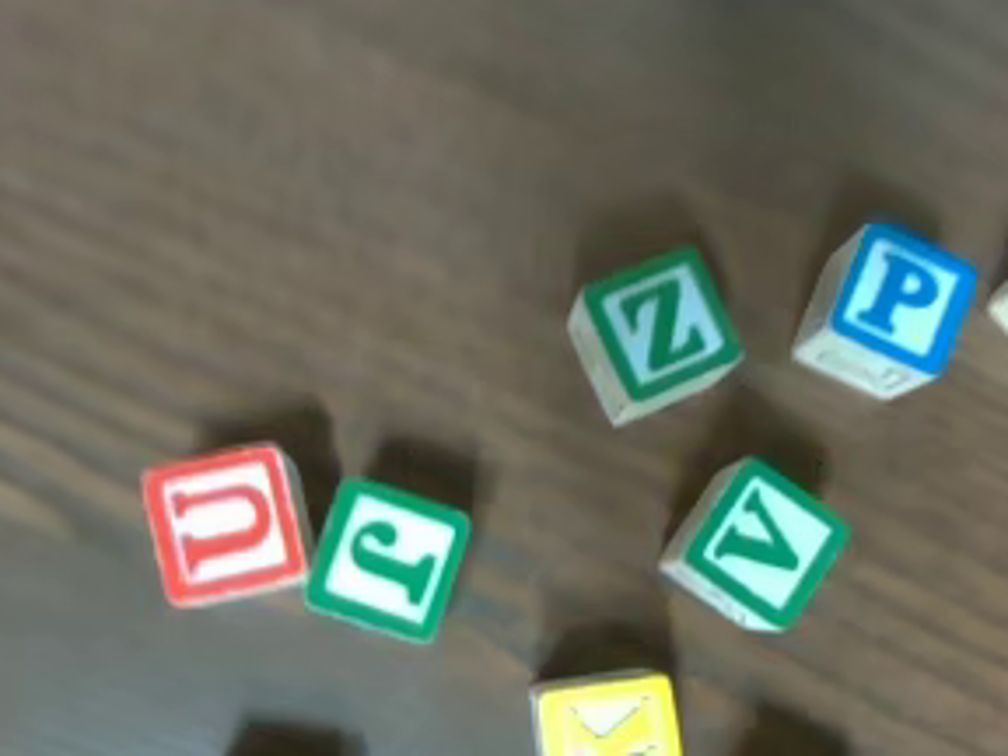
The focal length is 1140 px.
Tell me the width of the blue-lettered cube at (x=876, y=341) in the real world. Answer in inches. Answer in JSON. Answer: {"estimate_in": 1.4}
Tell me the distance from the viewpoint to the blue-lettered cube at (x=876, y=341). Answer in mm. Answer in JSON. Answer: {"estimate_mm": 269}
